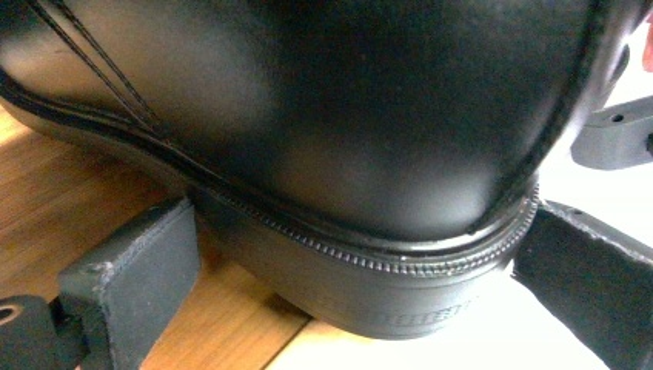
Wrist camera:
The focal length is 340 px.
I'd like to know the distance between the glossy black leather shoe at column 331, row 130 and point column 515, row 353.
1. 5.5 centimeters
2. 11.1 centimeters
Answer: 2
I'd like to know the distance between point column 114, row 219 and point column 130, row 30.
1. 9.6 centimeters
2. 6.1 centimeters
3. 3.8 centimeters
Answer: 1
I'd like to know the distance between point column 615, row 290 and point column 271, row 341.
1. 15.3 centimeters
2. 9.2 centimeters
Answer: 2
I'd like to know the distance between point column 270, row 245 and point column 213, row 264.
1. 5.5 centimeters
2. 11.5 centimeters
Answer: 1
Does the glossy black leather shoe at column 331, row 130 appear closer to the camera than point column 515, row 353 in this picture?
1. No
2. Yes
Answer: 2
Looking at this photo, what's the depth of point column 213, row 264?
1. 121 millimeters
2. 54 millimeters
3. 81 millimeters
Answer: 1
